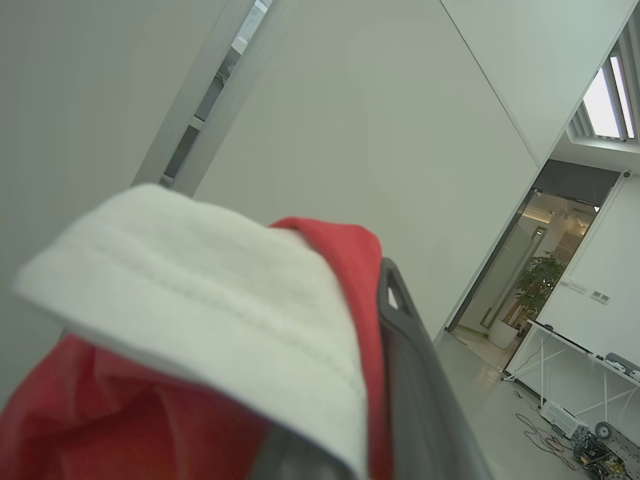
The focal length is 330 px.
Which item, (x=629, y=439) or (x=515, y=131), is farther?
(x=629, y=439)

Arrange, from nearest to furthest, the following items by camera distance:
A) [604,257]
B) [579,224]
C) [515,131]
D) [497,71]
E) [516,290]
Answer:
1. [497,71]
2. [515,131]
3. [604,257]
4. [579,224]
5. [516,290]

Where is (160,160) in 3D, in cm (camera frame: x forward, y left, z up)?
(55.1, 25.5, 12.8)

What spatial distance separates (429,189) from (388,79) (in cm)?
31.7

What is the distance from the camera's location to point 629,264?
2.62 metres

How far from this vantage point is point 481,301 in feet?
14.24

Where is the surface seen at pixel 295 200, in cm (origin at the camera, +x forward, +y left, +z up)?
(69.0, 4.9, 8.2)

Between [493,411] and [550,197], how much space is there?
2678 millimetres

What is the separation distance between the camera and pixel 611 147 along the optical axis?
105.45 inches

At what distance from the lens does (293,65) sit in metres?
0.58

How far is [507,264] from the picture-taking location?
421.9 cm

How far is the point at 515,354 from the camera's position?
315.1cm

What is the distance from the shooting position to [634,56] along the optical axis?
1905mm

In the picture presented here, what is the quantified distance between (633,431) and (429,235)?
2901 mm

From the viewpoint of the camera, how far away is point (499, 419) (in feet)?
7.33

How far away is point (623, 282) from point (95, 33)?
3.79 meters

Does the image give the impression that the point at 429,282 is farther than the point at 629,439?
No

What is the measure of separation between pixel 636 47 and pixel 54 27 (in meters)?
2.96

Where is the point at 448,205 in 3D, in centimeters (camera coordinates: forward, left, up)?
(93.0, -37.8, 10.0)

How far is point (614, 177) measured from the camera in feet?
9.59

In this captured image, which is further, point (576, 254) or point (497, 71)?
point (576, 254)

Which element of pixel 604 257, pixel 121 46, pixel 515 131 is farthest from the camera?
pixel 604 257

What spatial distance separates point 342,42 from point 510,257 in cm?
446.2
